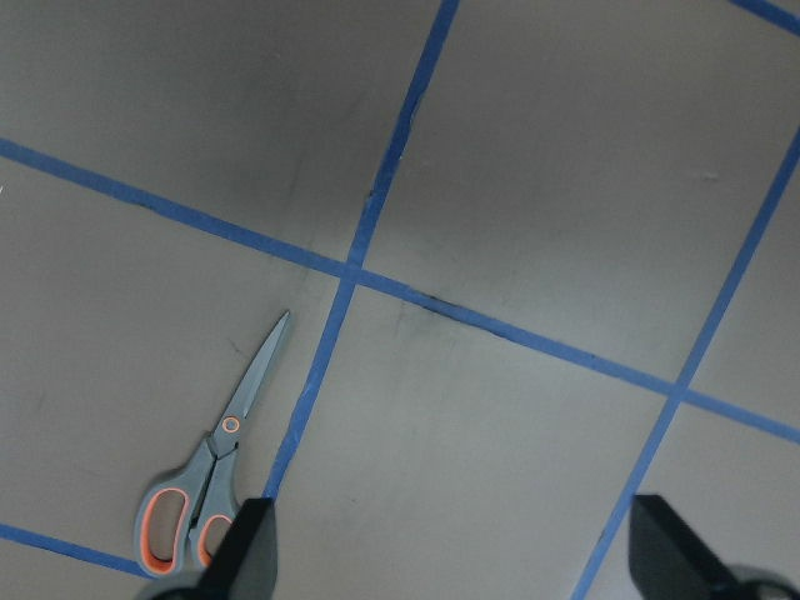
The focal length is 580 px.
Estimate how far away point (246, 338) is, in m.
0.368
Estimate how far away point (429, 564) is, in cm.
41.2
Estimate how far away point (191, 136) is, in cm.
34.1
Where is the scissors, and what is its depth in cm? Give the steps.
Pixel: (201, 484)
Edges: (152, 574), (288, 325)
Apparent size = √((288 - 152)² + (574 - 325)²) = 284 px
Physical size ≈ 19.6 cm
Depth = focal length · physical size / apparent size = 580 · 19.6 / 284 = 40.0 cm
